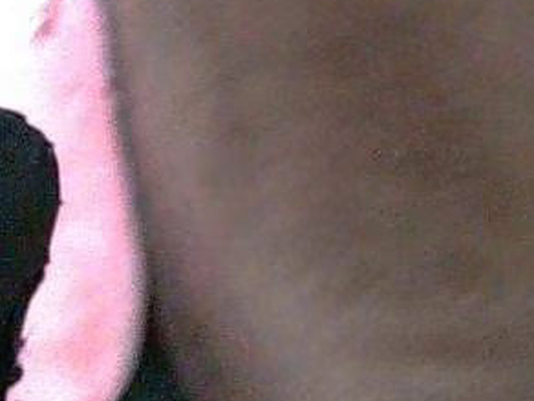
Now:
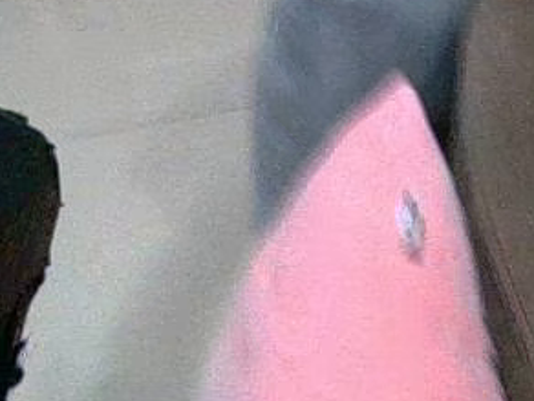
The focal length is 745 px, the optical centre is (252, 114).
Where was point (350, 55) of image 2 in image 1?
out of view
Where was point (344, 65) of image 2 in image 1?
out of view
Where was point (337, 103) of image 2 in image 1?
out of view
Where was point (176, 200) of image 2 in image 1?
out of view
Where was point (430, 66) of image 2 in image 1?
out of view
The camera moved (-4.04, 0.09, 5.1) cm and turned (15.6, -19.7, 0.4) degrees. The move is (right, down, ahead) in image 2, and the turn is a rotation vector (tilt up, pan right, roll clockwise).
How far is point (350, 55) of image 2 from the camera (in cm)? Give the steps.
Match in image 1: out of view, so can't triangulate
Depth ~ 42.1 cm
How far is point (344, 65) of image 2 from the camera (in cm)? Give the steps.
Match in image 1: out of view, so can't triangulate
Depth ~ 42.5 cm
